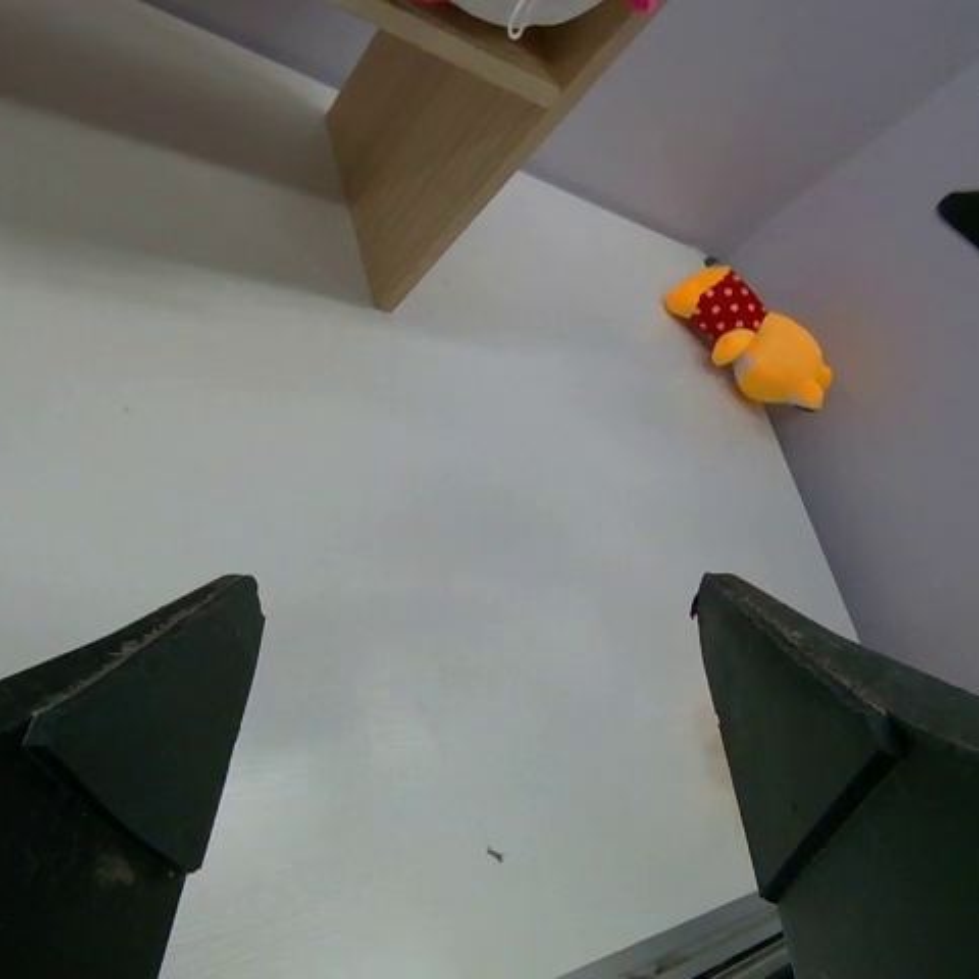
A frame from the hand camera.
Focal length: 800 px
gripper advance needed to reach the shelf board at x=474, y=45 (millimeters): 355
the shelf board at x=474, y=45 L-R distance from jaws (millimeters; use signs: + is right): -11
